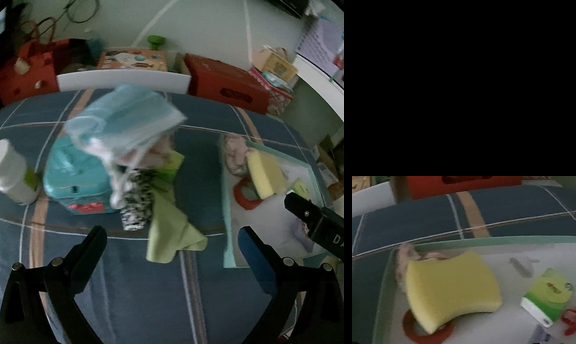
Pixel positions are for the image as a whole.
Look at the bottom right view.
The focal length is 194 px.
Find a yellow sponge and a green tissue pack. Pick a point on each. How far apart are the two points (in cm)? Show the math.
Yellow sponge: pixel (451, 290), depth ≈ 19.4 cm
Green tissue pack: pixel (548, 293), depth ≈ 20.0 cm
Difference in the image plane ≈ 11.4 cm
Depth difference = 20.0 - 19.4 = 0.6 cm
Straight-line distance = √(difference in the image plane² + depth difference²) = √(11.4² + 0.6²) = 11.4 cm
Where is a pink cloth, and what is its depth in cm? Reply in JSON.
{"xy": [408, 254], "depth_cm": 22.8}
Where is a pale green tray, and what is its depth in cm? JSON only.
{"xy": [575, 261], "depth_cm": 24.3}
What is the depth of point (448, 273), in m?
0.20
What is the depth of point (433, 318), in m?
0.18
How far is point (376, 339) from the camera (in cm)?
20.0
